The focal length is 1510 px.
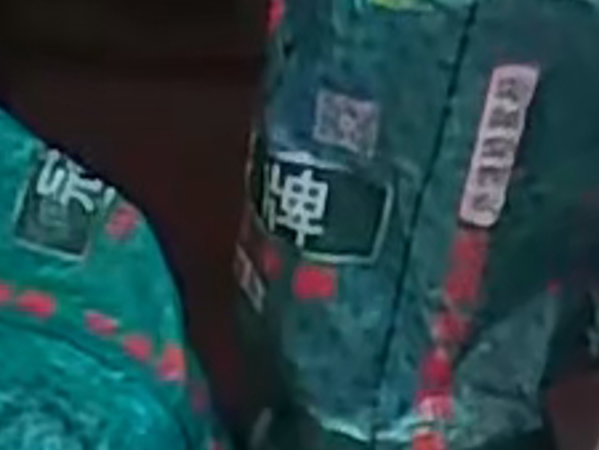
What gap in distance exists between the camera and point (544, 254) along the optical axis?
1.168 metres

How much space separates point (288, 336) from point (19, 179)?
0.867ft

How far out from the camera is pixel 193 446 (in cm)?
118.0

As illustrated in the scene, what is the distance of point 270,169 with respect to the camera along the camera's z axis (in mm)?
1148

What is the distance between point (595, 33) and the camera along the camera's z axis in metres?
1.037

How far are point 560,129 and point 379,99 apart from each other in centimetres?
13.1

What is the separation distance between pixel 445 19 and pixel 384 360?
11.74 inches

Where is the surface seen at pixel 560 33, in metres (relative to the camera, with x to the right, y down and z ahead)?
(0.172, -0.127, 1.022)

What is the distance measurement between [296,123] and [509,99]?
0.520 ft

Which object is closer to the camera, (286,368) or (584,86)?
(584,86)

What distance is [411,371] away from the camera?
1203mm

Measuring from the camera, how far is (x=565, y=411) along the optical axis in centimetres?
126.1

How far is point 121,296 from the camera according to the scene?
1.225 metres

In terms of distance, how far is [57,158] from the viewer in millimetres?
1256

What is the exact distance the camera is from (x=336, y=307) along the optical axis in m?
1.189

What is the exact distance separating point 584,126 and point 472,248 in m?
0.125

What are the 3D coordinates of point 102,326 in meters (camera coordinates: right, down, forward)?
(-0.156, 0.080, 1.194)

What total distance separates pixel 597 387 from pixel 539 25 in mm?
372

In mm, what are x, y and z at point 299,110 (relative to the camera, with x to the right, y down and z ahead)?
(0, -83, 1107)
